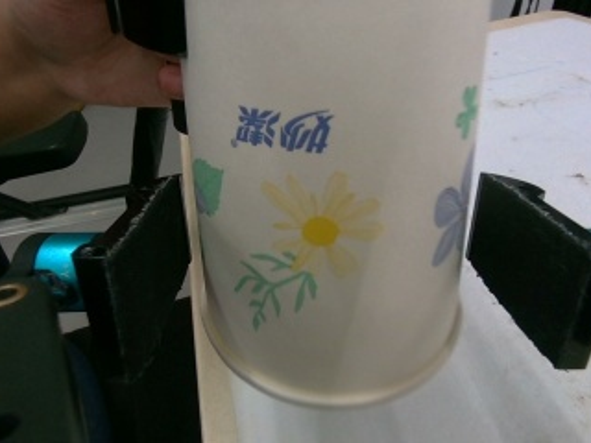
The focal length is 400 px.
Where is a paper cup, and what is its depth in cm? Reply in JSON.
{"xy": [333, 83], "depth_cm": 6.5}
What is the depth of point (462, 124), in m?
0.075
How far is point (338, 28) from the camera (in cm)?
6.2
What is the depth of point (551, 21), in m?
0.530
